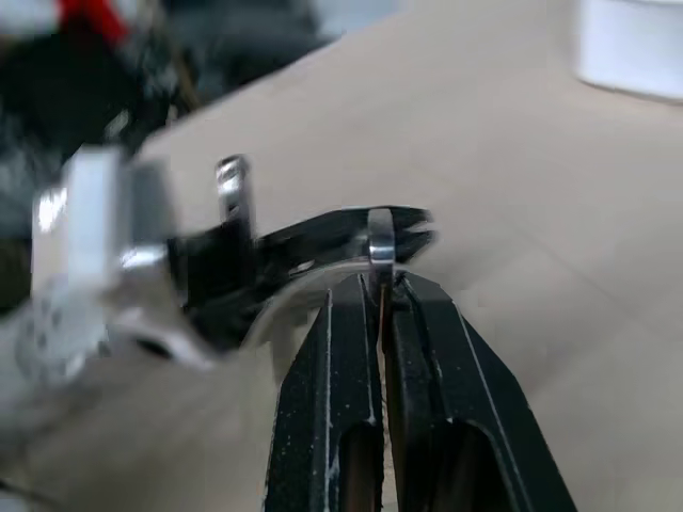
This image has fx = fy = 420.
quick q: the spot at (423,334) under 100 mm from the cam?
yes
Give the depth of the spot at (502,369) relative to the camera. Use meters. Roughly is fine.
0.07 m
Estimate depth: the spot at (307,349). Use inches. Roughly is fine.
3 in
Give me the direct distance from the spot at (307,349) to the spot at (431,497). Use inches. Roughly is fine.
1 in
